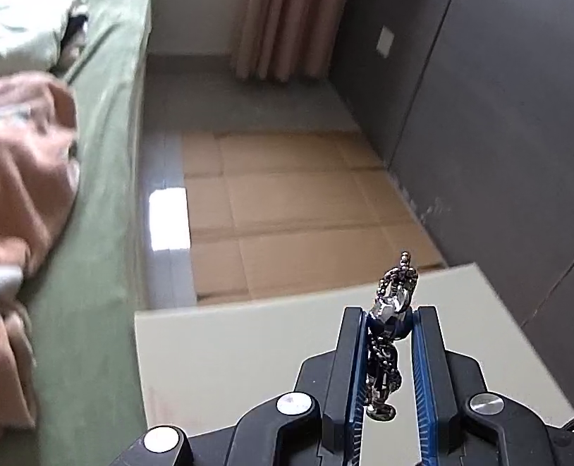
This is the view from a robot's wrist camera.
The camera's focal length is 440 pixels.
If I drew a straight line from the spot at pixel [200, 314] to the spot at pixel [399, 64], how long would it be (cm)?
Best guess: 117.4 cm.

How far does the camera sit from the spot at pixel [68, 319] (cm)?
Estimated at 42.3 cm.

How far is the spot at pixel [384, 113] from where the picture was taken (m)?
1.451 m from the camera.

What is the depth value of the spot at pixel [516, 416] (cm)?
Roughly 6.9 cm from the viewpoint.

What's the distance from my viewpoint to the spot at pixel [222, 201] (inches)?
Close to 49.6 in.

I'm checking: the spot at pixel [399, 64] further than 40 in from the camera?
yep

